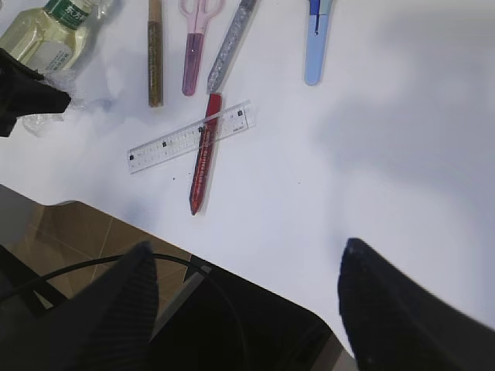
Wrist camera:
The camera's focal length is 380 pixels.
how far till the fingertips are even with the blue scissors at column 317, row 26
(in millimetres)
295 millimetres more.
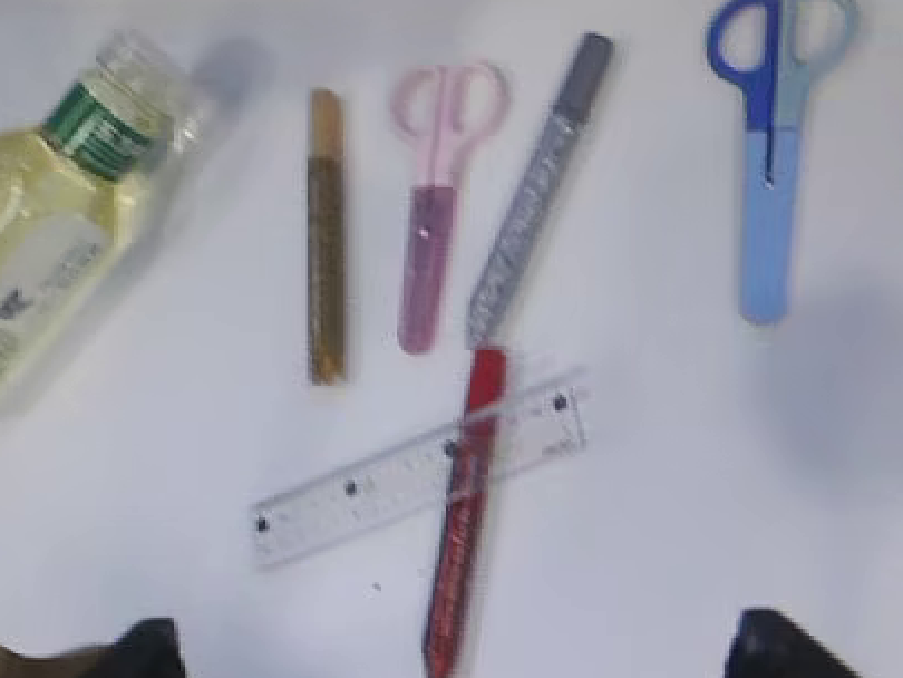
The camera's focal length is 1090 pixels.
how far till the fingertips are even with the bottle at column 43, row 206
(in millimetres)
396 millimetres more.
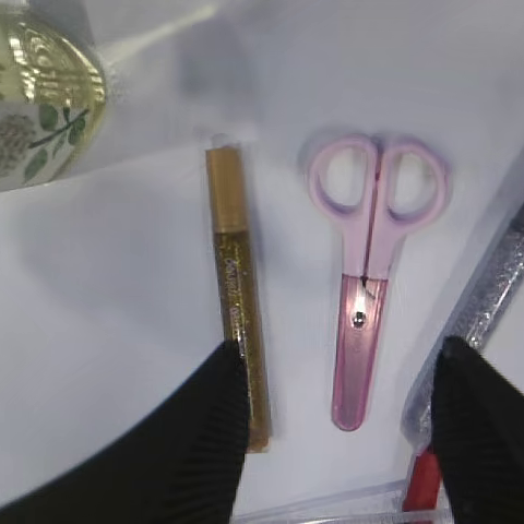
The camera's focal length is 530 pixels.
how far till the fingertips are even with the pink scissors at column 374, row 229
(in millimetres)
94 millimetres more.
